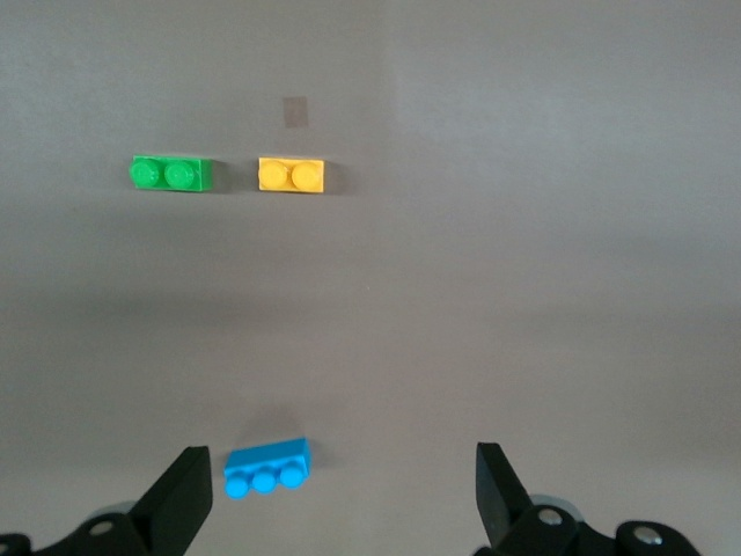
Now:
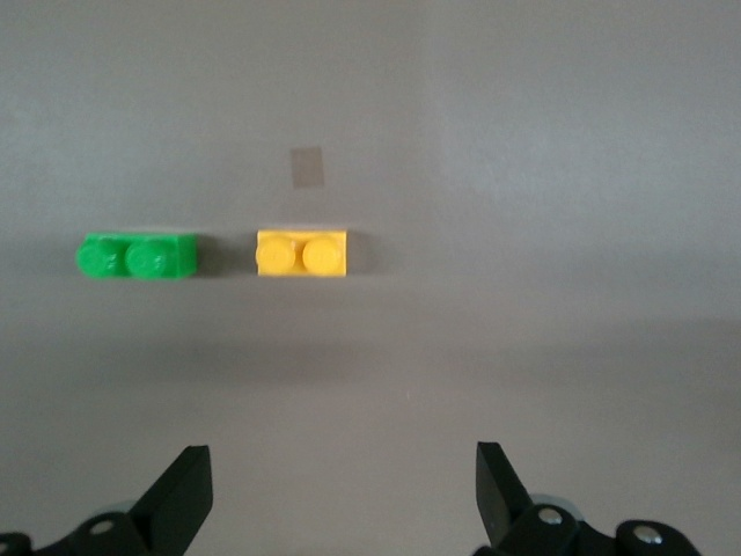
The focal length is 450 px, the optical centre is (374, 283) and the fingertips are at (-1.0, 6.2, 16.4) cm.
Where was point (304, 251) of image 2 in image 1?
[293, 172]
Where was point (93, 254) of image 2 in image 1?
[142, 169]
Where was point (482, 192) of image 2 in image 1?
[425, 136]
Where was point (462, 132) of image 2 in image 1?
[412, 89]
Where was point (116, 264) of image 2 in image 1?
[158, 177]
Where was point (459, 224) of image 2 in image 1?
[408, 159]
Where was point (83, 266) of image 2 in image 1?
[135, 178]
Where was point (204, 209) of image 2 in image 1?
[218, 141]
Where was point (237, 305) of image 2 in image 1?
[243, 213]
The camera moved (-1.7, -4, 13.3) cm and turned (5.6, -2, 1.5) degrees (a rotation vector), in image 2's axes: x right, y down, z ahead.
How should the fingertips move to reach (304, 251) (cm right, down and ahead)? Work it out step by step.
Same point in image 1: (293, 172)
Lens distortion: small
Without the rotation = (293, 172) rotated by (-5.6, 2, -1.5) degrees = (308, 220)
Parallax in y = 220 - 251 = -31 px
Pixels from centre = 220 - 283 = -63 px
Depth = (focal length · move down - pixels from centre · move ahead) / parallax = (450 · (-4) - (-63) · 13.3) / (-31) = (-1800 - (-837.9)) / (-31) = -962.1 / (-31) = 31.0 cm
Right of the camera = (x - centre x) · depth / focal length = (304 - 374) · 31.0 / 450 = -4.8 cm
Down from the camera = (y - centre y) · depth / focal length = (251 - 283) · 31.0 / 450 = -2.2 cm
Offset = (right, down, depth) - fingertips = (-4.8, -2.2, 31.0) - (-1.0, 6.2, 16.4) = (-3.8, -8.4, 14.6) cm
Would closing now pinch that exact spot? no
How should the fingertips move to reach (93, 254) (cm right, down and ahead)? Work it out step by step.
Same point in image 1: (142, 169)
Lens distortion: small
Without the rotation = (142, 169) rotated by (-5.6, 2, -1.5) degrees = (163, 222)
Parallax in x = 163 - 93 = 70 px
Pixels from centre = 163 - 374 = -211 px
Depth = (focal length · move right - pixels from centre · move ahead) / parallax = (450 · (-1.7) - (-211) · 13.3) / 70 = (-765 - (-2806.3)) / 70 = 2041.3 / 70 = 29.2 cm
Right of the camera ≈ -18.5 cm
Down from the camera ≈ -1.9 cm
Offset = (right, down, depth) - fingertips = (-18.5, -1.9, 29.2) - (-1.0, 6.2, 16.4) = (-17.5, -8.1, 12.8) cm
Would closing now pinch that exact spot? no
